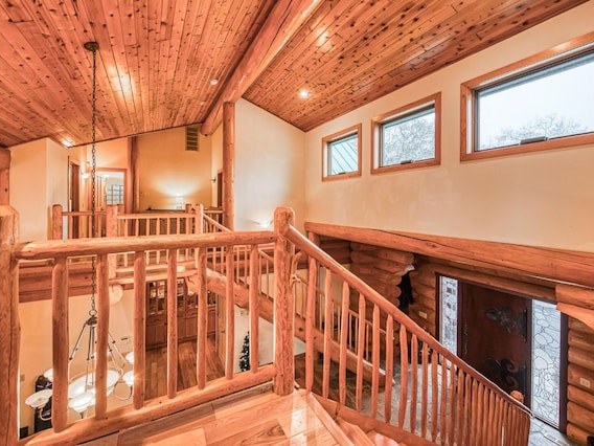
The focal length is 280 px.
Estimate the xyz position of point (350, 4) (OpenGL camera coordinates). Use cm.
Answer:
(56, 223, -282)

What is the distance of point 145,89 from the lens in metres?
4.12

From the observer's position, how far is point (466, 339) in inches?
178

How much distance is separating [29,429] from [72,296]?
2.16 m

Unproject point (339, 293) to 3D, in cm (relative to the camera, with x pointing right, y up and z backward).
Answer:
(95, -156, -611)

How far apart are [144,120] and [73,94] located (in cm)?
221

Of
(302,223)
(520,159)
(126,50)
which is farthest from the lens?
(302,223)

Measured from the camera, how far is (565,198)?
2.25 meters

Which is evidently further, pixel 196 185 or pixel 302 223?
pixel 196 185

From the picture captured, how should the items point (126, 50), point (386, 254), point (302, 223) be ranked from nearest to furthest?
point (126, 50) < point (386, 254) < point (302, 223)

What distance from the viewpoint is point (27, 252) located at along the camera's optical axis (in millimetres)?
1066

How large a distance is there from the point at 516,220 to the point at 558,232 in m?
0.34

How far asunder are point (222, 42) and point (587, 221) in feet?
13.8

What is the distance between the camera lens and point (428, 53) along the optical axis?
124 inches

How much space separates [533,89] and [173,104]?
531 cm

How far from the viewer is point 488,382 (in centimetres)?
231

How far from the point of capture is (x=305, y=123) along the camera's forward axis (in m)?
5.65

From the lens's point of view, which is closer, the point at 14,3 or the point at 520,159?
the point at 14,3

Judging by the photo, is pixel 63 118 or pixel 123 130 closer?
pixel 63 118

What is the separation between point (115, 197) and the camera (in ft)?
26.0

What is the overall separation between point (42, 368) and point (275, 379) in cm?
485

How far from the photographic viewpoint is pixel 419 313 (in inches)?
204

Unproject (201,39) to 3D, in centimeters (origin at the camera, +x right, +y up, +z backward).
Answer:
(-111, 215, -331)
